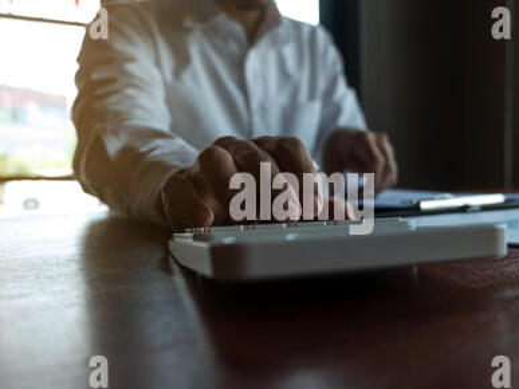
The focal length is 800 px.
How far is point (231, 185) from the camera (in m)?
0.57
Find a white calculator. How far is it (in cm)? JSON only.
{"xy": [327, 247], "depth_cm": 39.9}
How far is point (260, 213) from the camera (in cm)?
58.6
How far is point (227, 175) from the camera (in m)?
0.57
